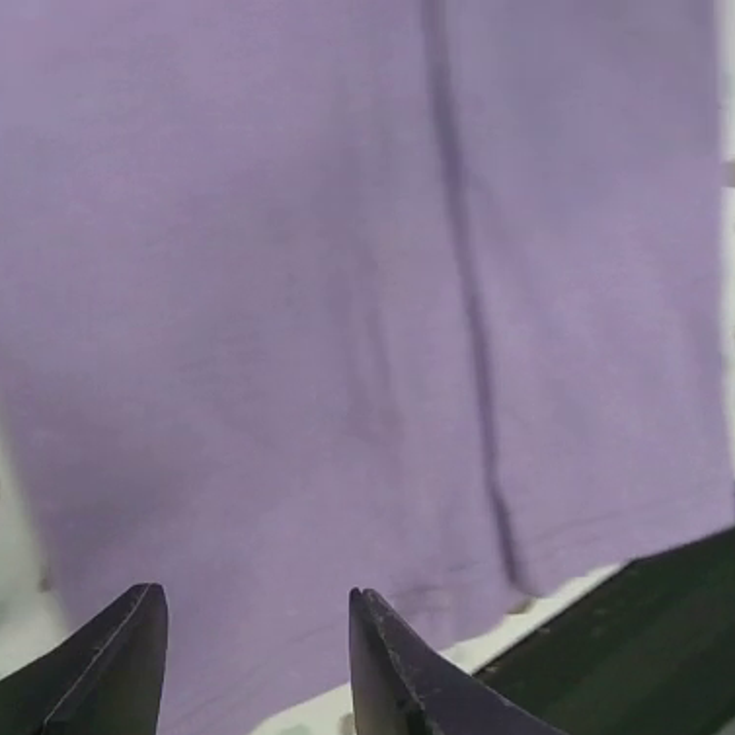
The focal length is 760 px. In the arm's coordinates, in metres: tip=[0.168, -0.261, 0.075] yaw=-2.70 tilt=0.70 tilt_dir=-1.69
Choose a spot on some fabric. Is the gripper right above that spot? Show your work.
Fabric: at (338, 291)
Spot straight below the gripper: (162, 504)
Error right in the image ~ 0.053 m
Error up in the image ~ 0.057 m
Image right, in the arm's axes = (cos(yaw), sin(yaw)) = (cos(-2.70), sin(-2.70)) = (-0.904, -0.427)
Image up, in the arm's axes = (-sin(yaw), cos(yaw)) = (0.427, -0.904)
Move = error right * image right + error up * image up = 0.053 * (-0.904, -0.427) + 0.057 * (0.427, -0.904) = (-0.024, -0.074) m
Goal = tip + move = (0.168, -0.261) + (-0.024, -0.074) = (0.144, -0.335) m
Length of the move = sqrt((-0.024)**2 + (-0.074)**2) = 0.078 m
Lined up (within 0.02 m)? 0.078 >= 0.02, so no
